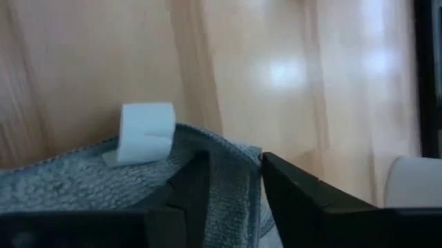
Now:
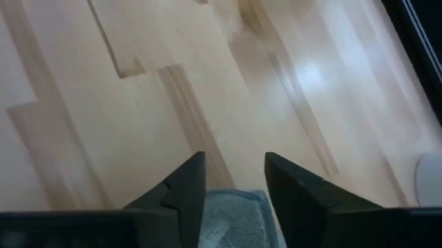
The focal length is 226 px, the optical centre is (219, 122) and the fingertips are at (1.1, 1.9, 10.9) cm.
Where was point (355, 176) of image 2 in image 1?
[343, 158]
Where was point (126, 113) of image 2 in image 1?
out of view
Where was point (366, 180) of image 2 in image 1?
[350, 166]
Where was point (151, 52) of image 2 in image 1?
out of view
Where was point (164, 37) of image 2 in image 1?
out of view
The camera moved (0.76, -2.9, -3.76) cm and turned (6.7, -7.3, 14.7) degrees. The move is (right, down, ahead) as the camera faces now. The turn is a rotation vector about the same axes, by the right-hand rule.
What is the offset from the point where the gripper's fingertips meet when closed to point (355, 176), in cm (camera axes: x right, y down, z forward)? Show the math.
In image 1: (343, 158)
Lens distortion: small
Corrected for the turn = (343, 158) rotated by (-6.7, 7.3, -14.7) degrees = (395, 149)
Disparity in x = 395 - 355 = 40 px
Pixels from centre = 395 - 219 = 176 px
Depth = (focal length · move right - pixels from centre · move ahead) / disparity = (226 · 0.76 - 176 · (-3.76)) / 40 = (171.76 - (-661.76)) / 40 = 833.52 / 40 = 20.8 cm
Right of the camera = (x - centre x) · depth / focal length = (355 - 219) · 20.8 / 226 = 12.5 cm
Down from the camera = (y - centre y) · depth / focal length = (176 - 122) · 20.8 / 226 = 5.0 cm
Offset = (right, down, depth) - fingertips = (12.5, 5.0, 20.8) - (1.1, 1.9, 10.9) = (11.4, 3.1, 9.9) cm
Between the fingers? no
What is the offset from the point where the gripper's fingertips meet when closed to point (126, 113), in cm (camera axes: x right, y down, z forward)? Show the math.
In image 1: out of view, so can't triangulate
Depth by eye ≈ 13.7 cm
Right of the camera = (x - centre x) · depth / focal length = (126 - 219) · 13.7 / 226 = -5.6 cm
Down from the camera = (y - centre y) · depth / focal length = (113 - 122) · 13.7 / 226 = -0.5 cm
Offset = (right, down, depth) - fingertips = (-5.6, -0.5, 13.7) - (1.1, 1.9, 10.9) = (-6.7, -2.4, 2.8) cm
Between the fingers? no
